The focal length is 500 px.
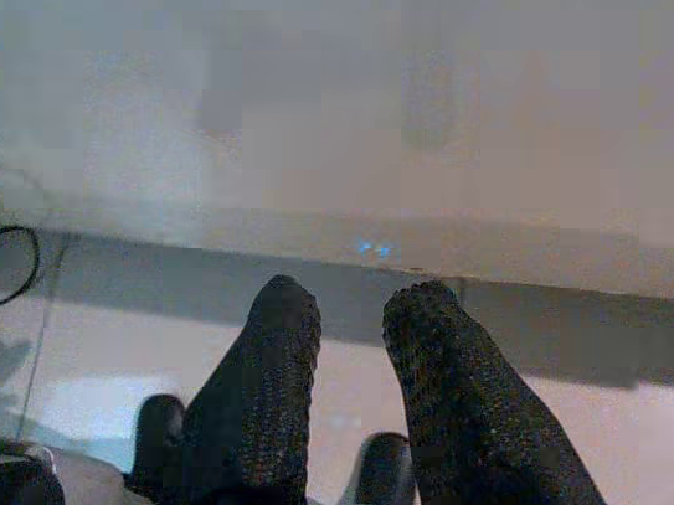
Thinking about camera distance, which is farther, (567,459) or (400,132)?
(400,132)

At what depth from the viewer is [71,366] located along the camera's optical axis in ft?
2.19

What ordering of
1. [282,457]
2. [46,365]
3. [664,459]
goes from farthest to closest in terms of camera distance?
[46,365]
[664,459]
[282,457]

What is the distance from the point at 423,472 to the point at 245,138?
197 millimetres

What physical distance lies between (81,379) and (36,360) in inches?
2.96

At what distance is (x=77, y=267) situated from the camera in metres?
0.69

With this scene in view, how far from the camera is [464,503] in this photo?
0.07 meters

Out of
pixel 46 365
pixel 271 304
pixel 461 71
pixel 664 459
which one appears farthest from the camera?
pixel 46 365

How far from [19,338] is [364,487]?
516 millimetres

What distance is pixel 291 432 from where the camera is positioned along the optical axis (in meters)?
0.06

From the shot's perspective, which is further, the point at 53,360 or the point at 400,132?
the point at 53,360

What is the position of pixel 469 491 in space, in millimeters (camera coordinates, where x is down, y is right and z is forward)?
(31, 17, 64)

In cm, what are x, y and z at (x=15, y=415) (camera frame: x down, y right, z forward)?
(22.3, -44.2, 66.5)

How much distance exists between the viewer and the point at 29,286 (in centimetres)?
69.7

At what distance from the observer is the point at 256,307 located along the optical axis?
89 mm

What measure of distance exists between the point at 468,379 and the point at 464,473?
12mm

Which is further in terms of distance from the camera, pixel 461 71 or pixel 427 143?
pixel 427 143

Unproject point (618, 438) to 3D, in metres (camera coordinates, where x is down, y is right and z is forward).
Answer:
(0.213, 0.323, 0.576)

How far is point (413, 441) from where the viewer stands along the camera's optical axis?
0.280 feet

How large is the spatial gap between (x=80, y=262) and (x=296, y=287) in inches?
27.35

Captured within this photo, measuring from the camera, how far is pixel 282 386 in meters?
0.07

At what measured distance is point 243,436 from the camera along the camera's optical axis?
0.196 feet
